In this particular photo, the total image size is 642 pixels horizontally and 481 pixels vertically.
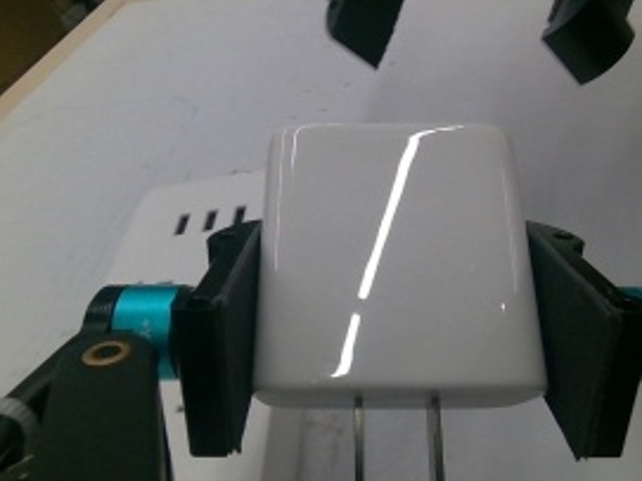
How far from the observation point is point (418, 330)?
0.274 ft

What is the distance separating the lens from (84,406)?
0.197ft

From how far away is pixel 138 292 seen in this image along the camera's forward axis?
86mm

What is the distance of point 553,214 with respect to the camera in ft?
0.72

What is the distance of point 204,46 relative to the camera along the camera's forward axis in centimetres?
43.5

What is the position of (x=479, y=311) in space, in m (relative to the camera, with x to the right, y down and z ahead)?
(0.026, 0.012, 0.084)

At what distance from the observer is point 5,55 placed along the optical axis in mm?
2163

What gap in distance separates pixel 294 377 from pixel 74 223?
0.901 ft

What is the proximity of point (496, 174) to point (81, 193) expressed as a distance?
0.31 metres

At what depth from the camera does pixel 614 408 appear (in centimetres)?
7.1

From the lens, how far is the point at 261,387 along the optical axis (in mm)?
85

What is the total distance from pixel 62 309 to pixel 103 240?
0.05 meters

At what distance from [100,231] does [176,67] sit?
18.0 centimetres

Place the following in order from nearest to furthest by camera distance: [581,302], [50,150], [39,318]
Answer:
[581,302]
[39,318]
[50,150]

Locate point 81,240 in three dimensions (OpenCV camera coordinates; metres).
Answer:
(-0.138, 0.000, 0.302)

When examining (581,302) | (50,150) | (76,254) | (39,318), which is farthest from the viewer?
(50,150)

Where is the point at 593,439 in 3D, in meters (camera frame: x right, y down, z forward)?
(0.040, 0.029, 0.073)

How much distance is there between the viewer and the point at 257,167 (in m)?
0.30

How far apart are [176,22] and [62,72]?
4.45 inches

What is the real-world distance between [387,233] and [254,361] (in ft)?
0.10

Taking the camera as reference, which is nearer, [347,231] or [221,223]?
[347,231]

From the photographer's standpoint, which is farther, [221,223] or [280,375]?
[221,223]

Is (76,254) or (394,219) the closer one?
(394,219)
